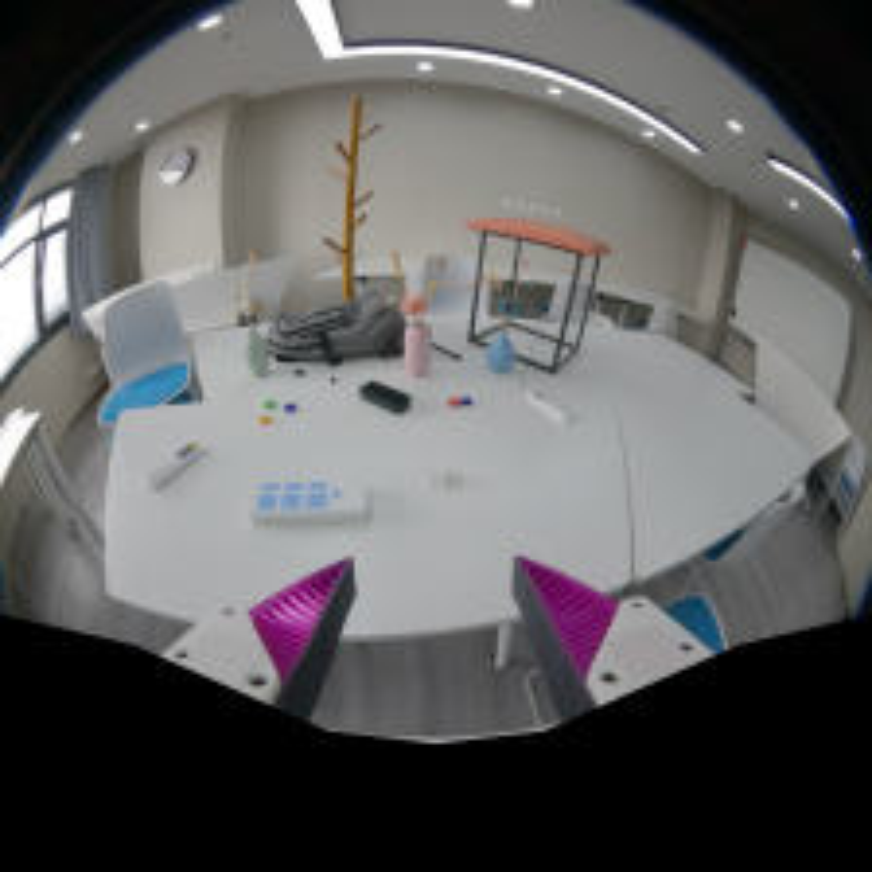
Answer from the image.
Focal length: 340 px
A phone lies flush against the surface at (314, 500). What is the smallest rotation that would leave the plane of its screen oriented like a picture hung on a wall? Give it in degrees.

approx. 89°

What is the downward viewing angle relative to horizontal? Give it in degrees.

approx. 37°

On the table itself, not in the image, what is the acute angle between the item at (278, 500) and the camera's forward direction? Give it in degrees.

approx. 80°

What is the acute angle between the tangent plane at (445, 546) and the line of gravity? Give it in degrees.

approx. 90°

